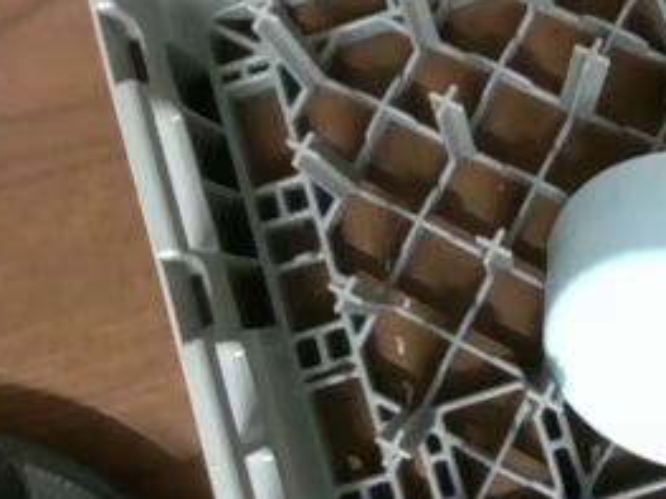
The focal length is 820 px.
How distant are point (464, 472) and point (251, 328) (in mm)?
108

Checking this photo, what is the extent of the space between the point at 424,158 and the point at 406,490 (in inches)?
5.69

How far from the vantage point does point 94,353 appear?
40.2 cm

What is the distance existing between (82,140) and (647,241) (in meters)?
0.279

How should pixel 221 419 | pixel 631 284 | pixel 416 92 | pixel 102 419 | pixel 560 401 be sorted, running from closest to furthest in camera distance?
pixel 631 284 → pixel 221 419 → pixel 560 401 → pixel 416 92 → pixel 102 419

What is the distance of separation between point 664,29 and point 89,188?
27.7 centimetres

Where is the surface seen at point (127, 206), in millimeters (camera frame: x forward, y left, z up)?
(406, 95, 21)

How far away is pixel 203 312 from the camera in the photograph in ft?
0.993

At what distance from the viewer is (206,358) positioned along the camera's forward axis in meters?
0.286

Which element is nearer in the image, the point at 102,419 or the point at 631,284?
the point at 631,284

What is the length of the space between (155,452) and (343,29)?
0.211 meters

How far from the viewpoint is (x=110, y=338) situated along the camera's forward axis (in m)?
0.402

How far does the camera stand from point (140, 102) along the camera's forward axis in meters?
0.300

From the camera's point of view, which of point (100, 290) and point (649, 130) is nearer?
point (649, 130)

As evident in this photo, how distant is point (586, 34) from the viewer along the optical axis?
1.165 feet

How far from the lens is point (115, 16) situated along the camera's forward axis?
30.9 cm

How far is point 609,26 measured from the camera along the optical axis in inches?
13.63

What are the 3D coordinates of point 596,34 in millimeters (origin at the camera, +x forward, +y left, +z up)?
(352, -118, 97)

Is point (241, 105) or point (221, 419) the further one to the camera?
point (241, 105)

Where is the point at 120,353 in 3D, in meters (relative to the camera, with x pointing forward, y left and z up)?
(0.400, 0.096, -0.047)

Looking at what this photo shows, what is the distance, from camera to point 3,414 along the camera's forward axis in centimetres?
40.9

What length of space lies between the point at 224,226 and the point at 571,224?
0.152m

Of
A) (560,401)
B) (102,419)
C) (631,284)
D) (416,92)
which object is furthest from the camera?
(102,419)
